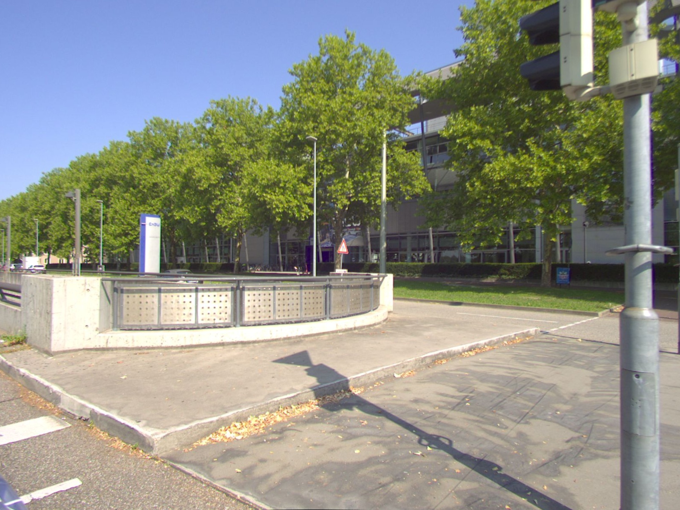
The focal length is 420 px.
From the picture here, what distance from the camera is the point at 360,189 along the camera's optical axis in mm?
32200

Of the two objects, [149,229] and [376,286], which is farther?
[149,229]

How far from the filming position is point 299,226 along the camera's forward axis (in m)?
35.3

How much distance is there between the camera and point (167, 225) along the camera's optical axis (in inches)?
1785

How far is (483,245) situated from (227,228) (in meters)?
21.6

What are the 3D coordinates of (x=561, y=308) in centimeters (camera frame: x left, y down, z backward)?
(-773, 182, -1536)

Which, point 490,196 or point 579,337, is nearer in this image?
point 579,337

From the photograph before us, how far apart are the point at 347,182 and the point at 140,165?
28.3 m

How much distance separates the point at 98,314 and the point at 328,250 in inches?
2092

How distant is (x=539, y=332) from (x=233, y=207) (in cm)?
3355

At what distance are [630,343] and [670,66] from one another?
835 cm

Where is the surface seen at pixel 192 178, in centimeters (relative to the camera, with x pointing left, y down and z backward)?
(1210, -611, -3403)

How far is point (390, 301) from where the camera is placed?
1158 cm

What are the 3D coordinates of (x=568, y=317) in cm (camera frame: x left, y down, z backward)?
(-709, 189, -1369)

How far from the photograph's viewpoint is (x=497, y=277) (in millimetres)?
31550

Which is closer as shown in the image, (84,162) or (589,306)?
(589,306)

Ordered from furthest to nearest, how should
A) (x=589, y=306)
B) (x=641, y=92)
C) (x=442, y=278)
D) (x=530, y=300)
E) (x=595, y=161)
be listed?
(x=442, y=278) > (x=530, y=300) > (x=595, y=161) > (x=589, y=306) > (x=641, y=92)

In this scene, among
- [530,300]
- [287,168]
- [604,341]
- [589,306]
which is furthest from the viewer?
[287,168]

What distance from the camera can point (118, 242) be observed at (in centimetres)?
4324

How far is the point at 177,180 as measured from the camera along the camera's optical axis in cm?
3819

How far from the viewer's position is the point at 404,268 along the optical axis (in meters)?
37.1

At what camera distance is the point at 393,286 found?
459 inches

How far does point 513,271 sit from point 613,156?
11797 mm
